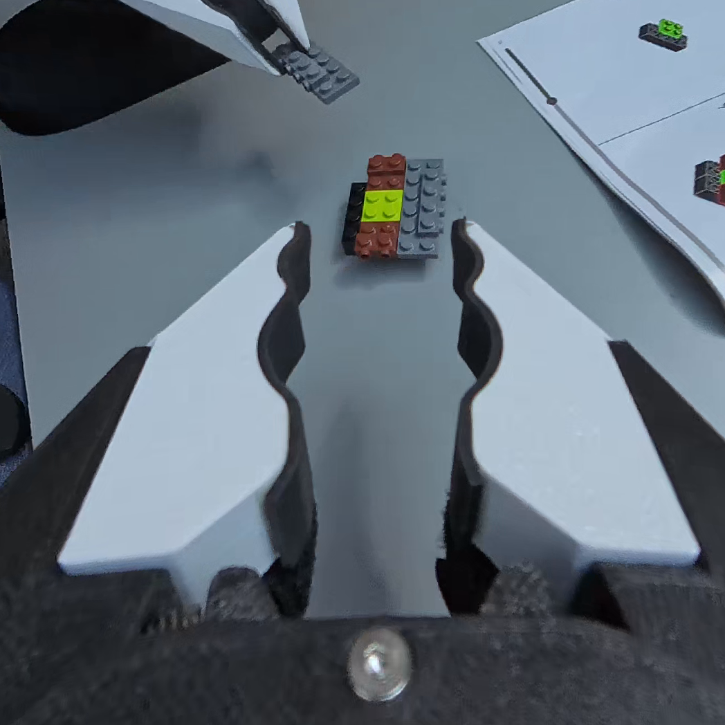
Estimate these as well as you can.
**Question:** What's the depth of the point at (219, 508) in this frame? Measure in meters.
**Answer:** Approx. 0.072 m

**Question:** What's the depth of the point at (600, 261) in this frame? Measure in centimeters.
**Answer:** Approx. 20.5 cm

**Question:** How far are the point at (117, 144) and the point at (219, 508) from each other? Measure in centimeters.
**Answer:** Approx. 28.2 cm

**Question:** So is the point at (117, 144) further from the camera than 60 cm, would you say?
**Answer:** Nope

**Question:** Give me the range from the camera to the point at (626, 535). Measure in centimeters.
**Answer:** Approx. 6.7 cm

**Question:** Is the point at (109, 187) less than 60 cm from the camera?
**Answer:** Yep

